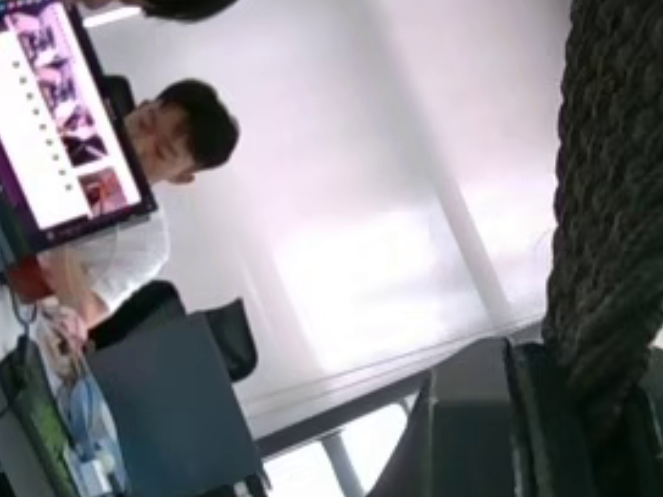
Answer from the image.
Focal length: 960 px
Can you tell me which is farther away, the point at (42, 235) or the point at (634, 132)?
Answer:
point at (42, 235)
I'd like to know which is nearer the camera: the point at (30, 108) or the point at (625, 137).
Answer:
point at (625, 137)
Quick one: depth of the point at (469, 434) (cm)? Leave out the unit.
Answer:
6.9
